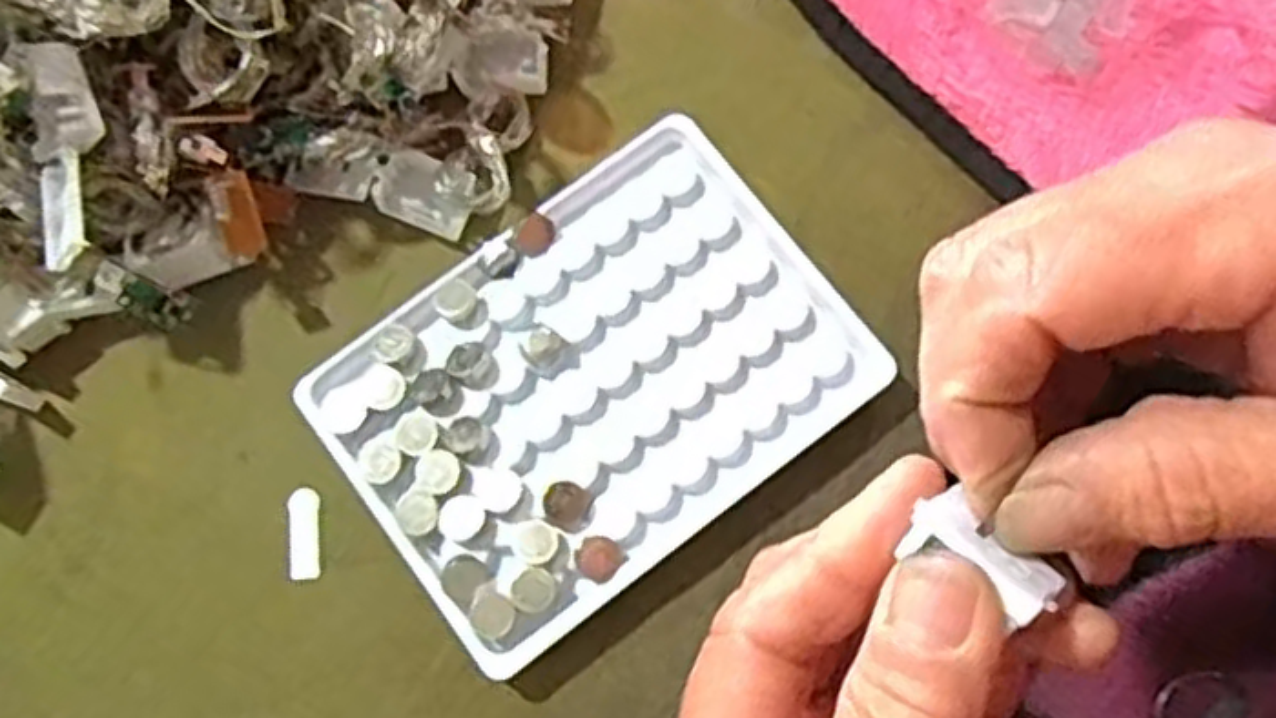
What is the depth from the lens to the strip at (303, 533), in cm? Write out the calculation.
Edges: (303, 486), (302, 581)
Actual size across the view ≈ 2.5 cm
Size in the image = sqrt((303 - 302)^2 + (581 - 486)^2) = 95 px
Focal length ≈ 1170 px
Distance = focal length * actual size / size in the image = 1170 * 2.5 / 95 = 30.8 cm
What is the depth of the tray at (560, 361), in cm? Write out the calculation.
Edges: (389, 542), (794, 240)
Actual size across the view ≈ 13.3 cm
Size in the image = sqrt((794 - 389)^2 + (542 - 240)^2) = 505 px
Distance = focal length * actual size / size in the image = 1170 * 13.3 / 505 = 30.8 cm
